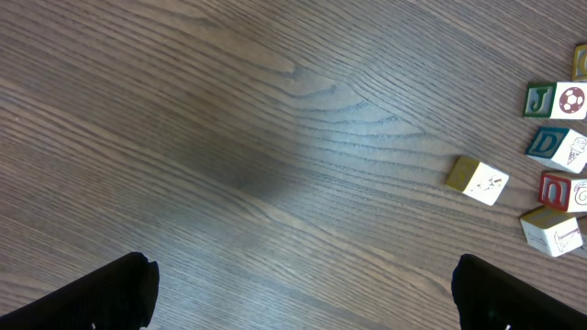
the A-lettered cube located at (x=548, y=225) camera range: 267 mm
forward distance from the fingertips along the approach axis to the animal cube located at (x=475, y=179): 150 mm
approach-axis distance from the fingertips to the lettered cube located at (x=563, y=186): 159 mm
the animal cube located at (x=475, y=179) left/right of gripper: Right
